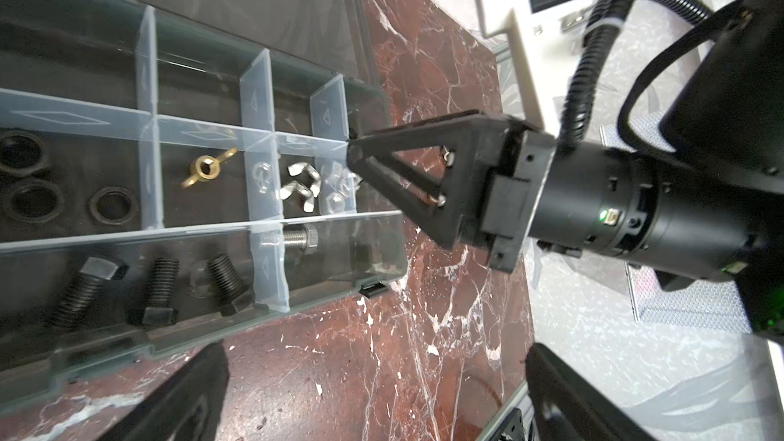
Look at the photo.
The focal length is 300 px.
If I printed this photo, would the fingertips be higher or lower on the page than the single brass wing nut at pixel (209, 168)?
Lower
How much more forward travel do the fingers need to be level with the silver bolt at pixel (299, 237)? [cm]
16.2cm
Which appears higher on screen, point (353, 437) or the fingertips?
The fingertips
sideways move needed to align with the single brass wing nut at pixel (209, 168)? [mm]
Left: 133mm
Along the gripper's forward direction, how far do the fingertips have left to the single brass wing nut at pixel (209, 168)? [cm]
15.9cm
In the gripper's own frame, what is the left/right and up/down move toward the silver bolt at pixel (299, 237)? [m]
Left: 0.069m, down: 0.066m
